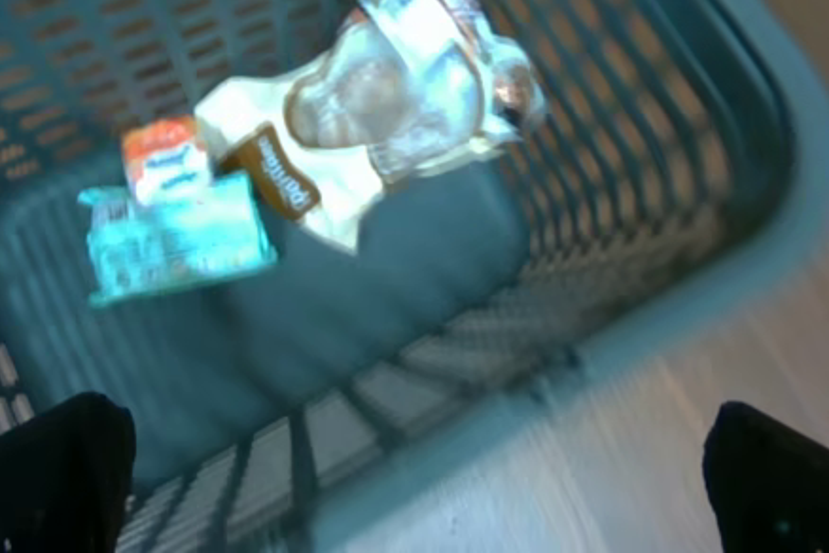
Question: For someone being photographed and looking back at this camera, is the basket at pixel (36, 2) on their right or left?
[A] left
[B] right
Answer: B

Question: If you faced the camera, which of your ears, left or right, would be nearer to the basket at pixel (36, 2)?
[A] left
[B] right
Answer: B

